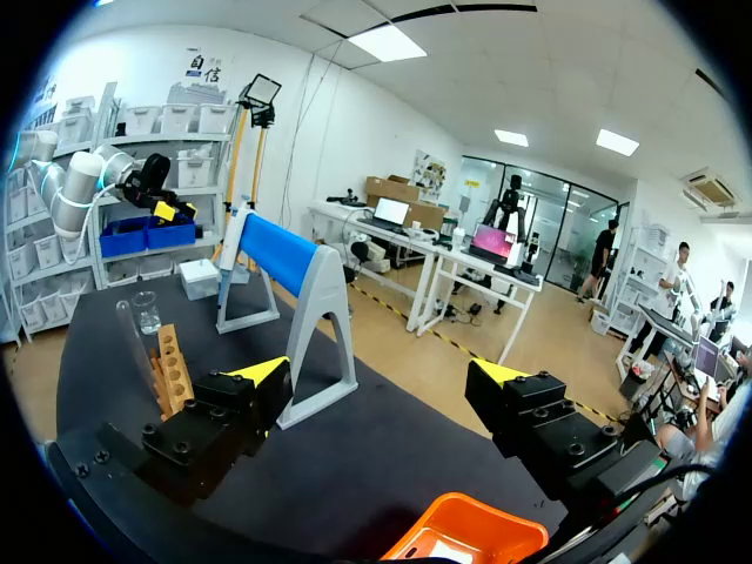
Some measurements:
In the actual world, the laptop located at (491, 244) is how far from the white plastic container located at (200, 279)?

The distance from the laptop located at (491, 244) to the white plastic container located at (200, 279) is 76.5 inches.

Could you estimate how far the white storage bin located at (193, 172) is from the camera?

The z-distance from the camera to the white storage bin located at (193, 172) is 51.1 inches.

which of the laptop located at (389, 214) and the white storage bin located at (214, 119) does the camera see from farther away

Ranking the laptop located at (389, 214) and the white storage bin located at (214, 119) by depth, the farther comes out as the laptop.

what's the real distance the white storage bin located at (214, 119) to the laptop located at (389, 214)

The distance from the white storage bin located at (214, 119) to the laptop located at (389, 214) is 69.1 inches.

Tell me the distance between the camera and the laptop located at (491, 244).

The distance from the camera to the laptop located at (491, 244) comes out to 73.8 inches.

